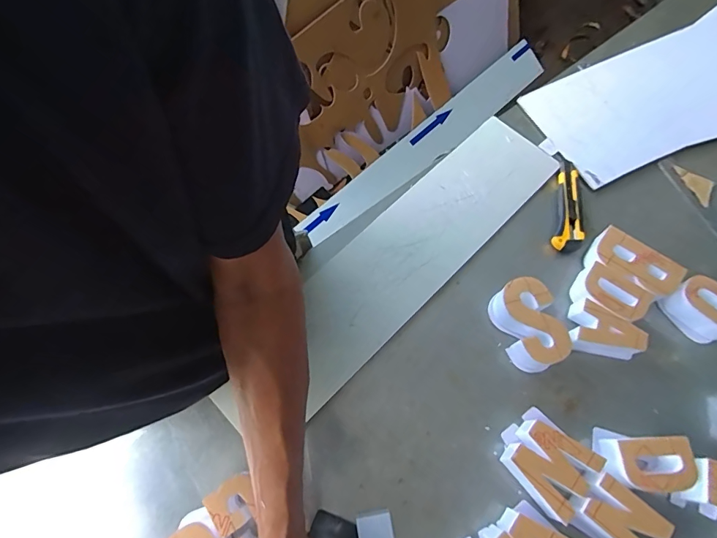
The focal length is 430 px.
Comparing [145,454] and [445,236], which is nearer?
[145,454]

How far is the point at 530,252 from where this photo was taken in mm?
649

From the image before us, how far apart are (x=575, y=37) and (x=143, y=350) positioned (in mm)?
2178

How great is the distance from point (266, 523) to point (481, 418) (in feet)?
0.961

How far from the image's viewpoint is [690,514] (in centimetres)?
50.5

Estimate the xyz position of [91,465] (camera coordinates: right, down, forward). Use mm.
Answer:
(-307, 226, 490)

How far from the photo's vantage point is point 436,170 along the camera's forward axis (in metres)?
0.665

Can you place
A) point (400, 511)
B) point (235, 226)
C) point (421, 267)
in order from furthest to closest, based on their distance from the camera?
point (421, 267)
point (400, 511)
point (235, 226)

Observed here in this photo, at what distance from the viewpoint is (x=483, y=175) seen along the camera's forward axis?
667 millimetres

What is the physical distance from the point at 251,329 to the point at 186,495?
0.988 feet

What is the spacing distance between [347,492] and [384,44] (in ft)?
4.180

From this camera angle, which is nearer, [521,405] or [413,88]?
[521,405]

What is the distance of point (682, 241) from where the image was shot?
0.662 metres

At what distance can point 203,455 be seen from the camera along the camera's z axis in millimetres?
522

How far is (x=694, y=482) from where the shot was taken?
18.69 inches

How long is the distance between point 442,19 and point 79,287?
1575 mm

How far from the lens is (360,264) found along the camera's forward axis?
61.8 centimetres

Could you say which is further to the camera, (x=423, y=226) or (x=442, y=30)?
(x=442, y=30)

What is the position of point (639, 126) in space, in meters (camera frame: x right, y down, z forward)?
(0.460, -0.234, 0.696)

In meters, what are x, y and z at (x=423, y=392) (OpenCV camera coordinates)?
(0.084, 0.160, 0.551)

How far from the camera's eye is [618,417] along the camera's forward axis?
53.8 cm

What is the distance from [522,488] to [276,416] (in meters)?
0.341

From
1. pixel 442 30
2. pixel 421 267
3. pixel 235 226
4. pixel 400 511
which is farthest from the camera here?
pixel 442 30
